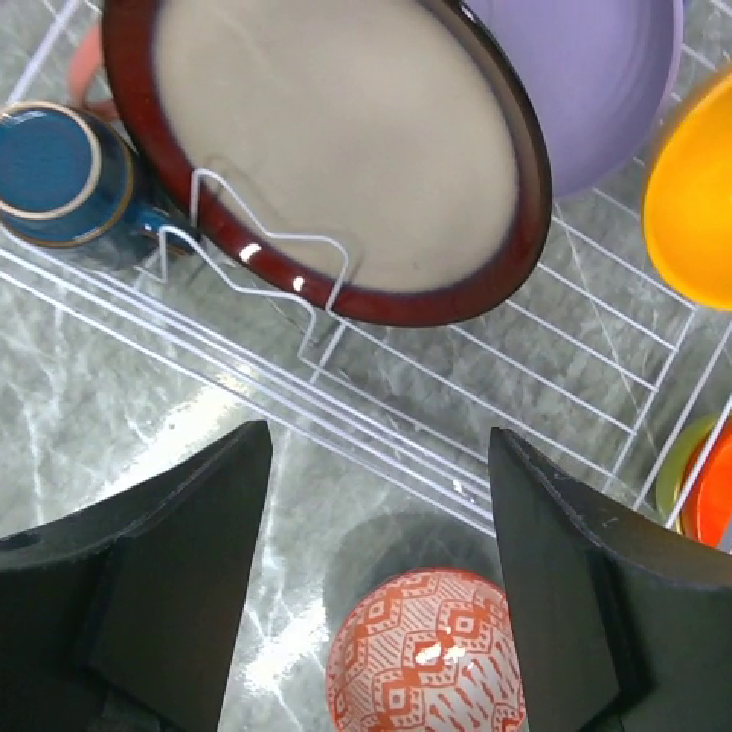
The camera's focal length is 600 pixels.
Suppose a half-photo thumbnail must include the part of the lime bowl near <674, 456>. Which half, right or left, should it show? right
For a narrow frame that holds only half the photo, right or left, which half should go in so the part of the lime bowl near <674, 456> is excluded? left
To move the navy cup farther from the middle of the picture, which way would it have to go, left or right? left
